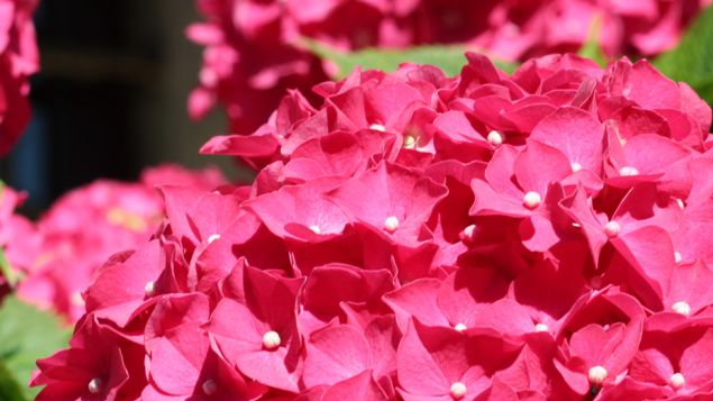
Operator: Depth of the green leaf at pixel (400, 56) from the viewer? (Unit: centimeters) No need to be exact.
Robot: It's roughly 54 centimeters from the lens.
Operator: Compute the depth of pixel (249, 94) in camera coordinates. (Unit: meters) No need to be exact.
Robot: The camera is 0.68 meters from pixel (249, 94).
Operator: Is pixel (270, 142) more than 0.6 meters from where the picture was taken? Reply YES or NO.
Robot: NO
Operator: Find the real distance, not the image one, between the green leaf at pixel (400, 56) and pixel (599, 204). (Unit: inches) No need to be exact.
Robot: It's about 7 inches.
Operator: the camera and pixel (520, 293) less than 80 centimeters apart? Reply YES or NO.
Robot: YES
